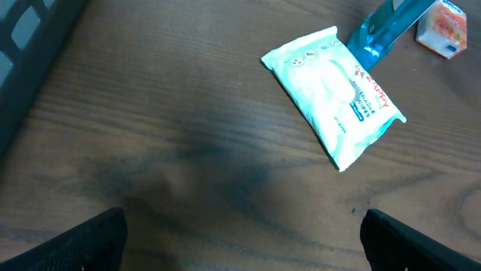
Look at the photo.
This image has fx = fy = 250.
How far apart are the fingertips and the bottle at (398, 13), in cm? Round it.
23 centimeters

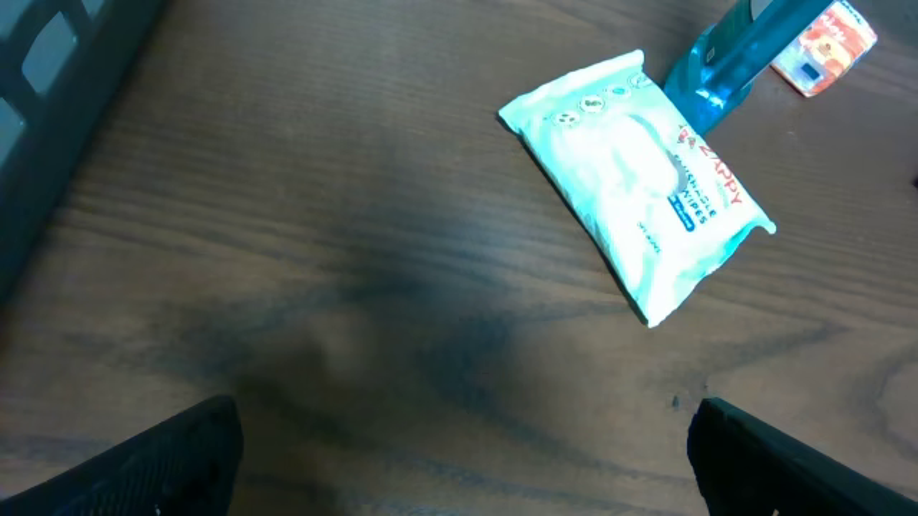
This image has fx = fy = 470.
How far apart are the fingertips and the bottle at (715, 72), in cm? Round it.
24 centimeters

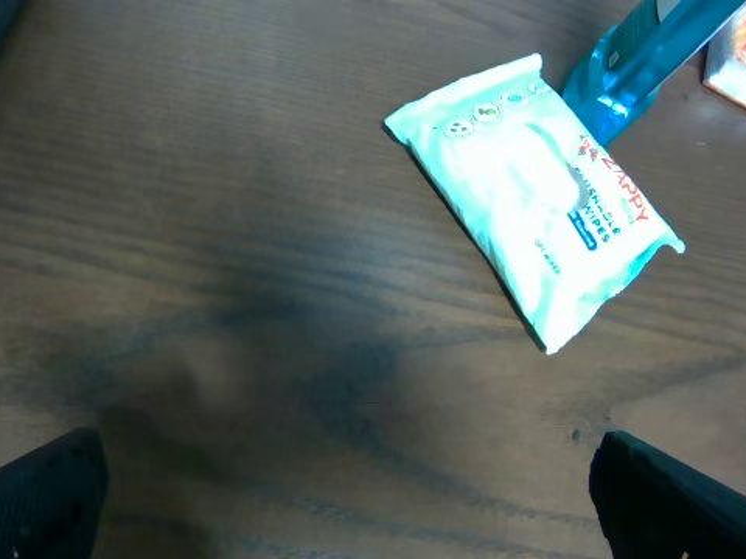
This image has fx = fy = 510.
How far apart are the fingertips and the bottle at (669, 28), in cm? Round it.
23 centimeters

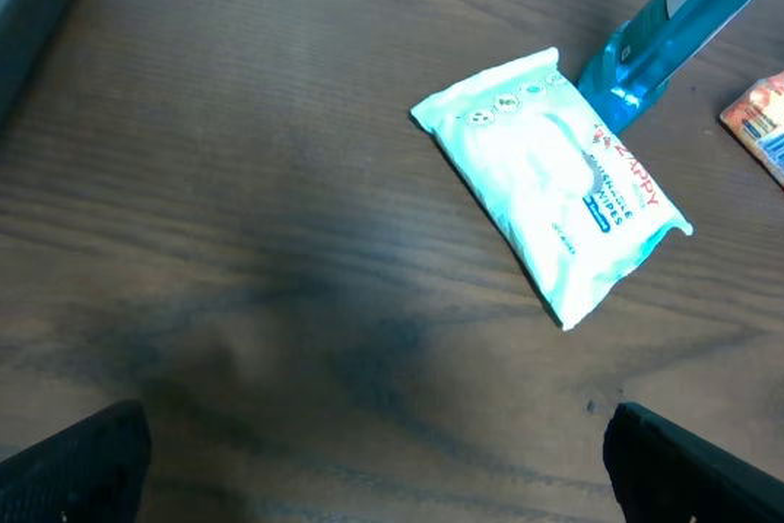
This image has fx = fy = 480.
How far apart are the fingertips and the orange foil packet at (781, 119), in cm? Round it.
32 centimeters

